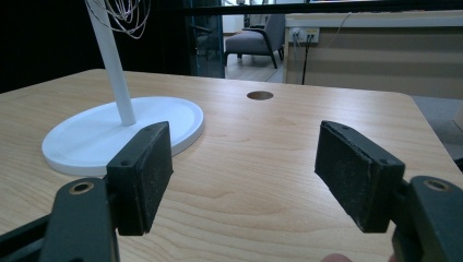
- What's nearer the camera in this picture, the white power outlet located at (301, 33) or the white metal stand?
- the white metal stand
